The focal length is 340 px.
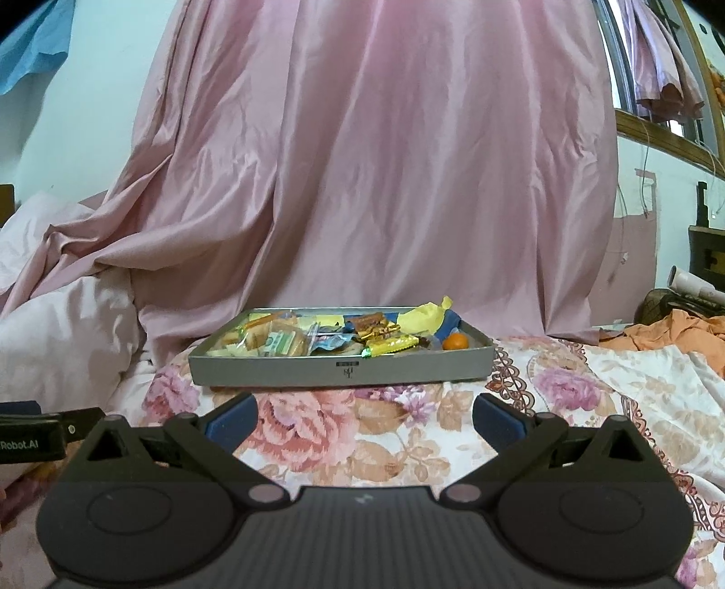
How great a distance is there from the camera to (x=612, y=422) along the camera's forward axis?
0.233ft

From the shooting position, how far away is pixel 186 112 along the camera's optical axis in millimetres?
458

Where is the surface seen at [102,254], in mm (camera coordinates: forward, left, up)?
(336, 345, 80)

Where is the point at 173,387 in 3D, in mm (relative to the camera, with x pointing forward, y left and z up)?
(365, 240, -90)

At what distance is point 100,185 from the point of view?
67.2 centimetres

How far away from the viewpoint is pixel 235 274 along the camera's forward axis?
50.7 cm

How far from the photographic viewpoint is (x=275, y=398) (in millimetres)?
352

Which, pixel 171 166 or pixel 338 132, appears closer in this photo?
pixel 171 166

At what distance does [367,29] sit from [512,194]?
47.5cm

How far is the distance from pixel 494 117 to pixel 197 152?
0.556 m

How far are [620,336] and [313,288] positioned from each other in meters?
0.631

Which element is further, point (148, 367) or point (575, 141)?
point (575, 141)

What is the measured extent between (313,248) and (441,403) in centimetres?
39.5

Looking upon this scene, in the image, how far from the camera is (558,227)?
59.1 cm

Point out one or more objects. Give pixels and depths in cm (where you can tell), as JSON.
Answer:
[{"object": "pink satin sheet", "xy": [385, 181], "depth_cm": 57.7}, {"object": "green-labelled cake pack", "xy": [281, 342], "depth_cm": 35.5}, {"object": "yellow-green bar", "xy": [392, 345], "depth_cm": 33.3}, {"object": "floral bedspread", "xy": [408, 435], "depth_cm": 33.9}, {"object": "gold packet", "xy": [374, 327]}, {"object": "shallow grey tray", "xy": [281, 369], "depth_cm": 33.3}]

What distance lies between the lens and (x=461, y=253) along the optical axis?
0.605 meters

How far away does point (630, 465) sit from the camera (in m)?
0.052

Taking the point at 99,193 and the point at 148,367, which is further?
the point at 99,193
